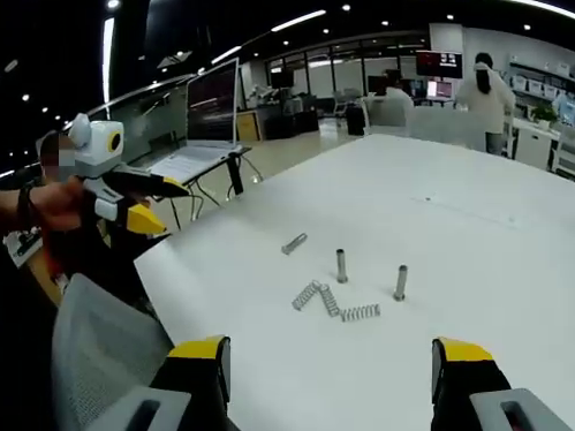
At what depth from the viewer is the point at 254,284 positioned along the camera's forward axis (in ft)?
1.271

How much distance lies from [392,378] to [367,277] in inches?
6.64

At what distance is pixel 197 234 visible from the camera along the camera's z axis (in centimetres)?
57.1

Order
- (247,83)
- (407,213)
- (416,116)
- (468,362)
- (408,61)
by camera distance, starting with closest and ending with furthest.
1. (468,362)
2. (407,213)
3. (416,116)
4. (408,61)
5. (247,83)

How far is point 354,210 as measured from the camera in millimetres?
532

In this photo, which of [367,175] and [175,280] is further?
[367,175]

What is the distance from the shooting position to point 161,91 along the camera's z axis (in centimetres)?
497.1

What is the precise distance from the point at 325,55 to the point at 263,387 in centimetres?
649.2

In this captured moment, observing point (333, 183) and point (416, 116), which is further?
point (416, 116)

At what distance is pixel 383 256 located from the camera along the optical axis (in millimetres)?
383

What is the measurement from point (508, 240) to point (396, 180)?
0.360 m

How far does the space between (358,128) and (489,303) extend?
4.712 meters

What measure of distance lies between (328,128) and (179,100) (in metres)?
3.790

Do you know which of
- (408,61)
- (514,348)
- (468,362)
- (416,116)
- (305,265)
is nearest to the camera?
(468,362)

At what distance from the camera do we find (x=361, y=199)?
1.863 feet

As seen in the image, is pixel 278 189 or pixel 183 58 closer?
pixel 278 189

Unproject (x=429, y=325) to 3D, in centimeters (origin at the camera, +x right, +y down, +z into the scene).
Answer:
(17.7, 14.0, 24.8)

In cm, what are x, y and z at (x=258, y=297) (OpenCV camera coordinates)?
(-4.7, 12.5, 35.9)

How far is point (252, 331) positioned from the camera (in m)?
0.305

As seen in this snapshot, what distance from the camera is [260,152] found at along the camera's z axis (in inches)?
169.35

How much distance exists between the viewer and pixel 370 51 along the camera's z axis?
4.710 metres

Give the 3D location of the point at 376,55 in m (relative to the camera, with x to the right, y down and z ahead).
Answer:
(1.945, -3.947, 4.709)

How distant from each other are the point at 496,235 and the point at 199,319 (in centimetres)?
56.5
